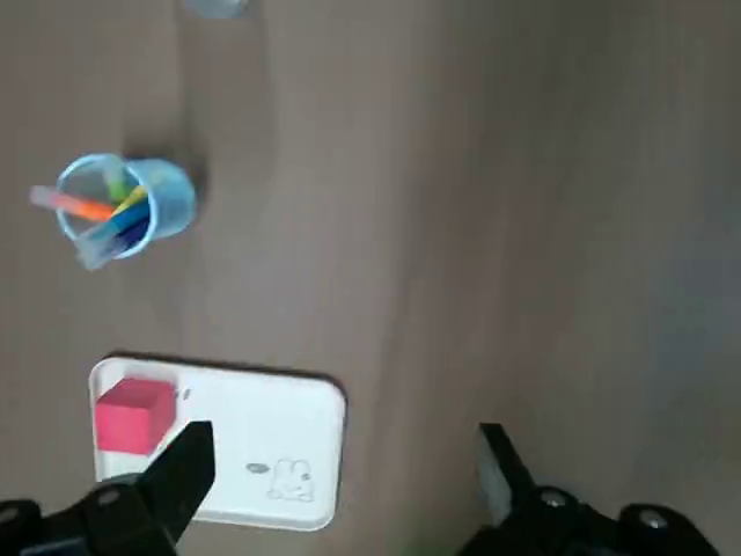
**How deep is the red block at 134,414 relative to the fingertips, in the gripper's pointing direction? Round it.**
approximately 31cm

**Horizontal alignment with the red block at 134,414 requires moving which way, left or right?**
left

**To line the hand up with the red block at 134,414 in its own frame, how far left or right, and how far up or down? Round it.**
25cm left, 13cm down

